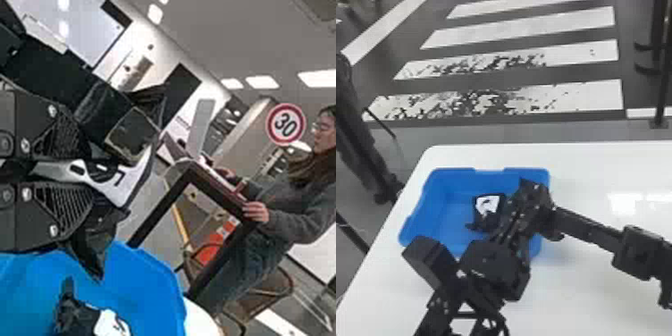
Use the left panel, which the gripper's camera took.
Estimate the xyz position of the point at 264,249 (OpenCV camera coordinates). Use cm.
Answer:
(38.8, 32.8, 138.6)

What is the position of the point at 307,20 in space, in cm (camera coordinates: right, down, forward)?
(136.1, -144.2, 332.3)

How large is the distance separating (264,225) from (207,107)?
525mm

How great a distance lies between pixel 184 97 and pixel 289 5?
334.3cm

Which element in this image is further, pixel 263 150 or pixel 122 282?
pixel 263 150

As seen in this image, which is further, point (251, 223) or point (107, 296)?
point (251, 223)

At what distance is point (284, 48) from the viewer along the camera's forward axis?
161.82 inches

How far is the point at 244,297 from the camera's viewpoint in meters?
1.924

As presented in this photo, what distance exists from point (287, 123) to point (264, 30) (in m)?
1.244

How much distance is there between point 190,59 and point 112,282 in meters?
6.583

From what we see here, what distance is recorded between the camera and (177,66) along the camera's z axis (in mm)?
6493

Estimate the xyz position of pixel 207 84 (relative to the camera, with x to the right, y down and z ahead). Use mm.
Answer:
(753, -1563, 6610)

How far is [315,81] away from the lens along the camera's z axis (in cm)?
422.0

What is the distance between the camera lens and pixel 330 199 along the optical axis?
1.322 meters

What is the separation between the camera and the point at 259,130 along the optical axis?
5.508 metres

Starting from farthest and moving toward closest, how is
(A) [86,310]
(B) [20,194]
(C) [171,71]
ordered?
(C) [171,71], (A) [86,310], (B) [20,194]

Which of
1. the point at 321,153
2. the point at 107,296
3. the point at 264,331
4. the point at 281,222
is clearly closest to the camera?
the point at 107,296

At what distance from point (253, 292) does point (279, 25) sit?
3029mm

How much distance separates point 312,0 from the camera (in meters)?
3.032

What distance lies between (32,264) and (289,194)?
1149mm

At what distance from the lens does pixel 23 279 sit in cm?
45.4

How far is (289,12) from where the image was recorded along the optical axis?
3434 mm

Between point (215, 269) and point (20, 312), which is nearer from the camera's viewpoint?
point (20, 312)
